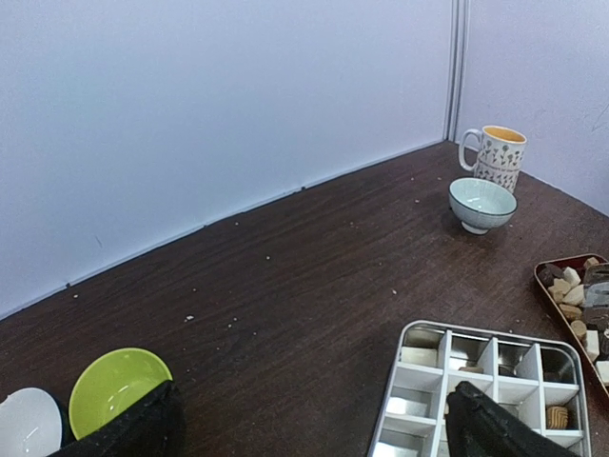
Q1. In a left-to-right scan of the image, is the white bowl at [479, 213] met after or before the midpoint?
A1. after

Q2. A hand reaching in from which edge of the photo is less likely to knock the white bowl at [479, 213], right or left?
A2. left

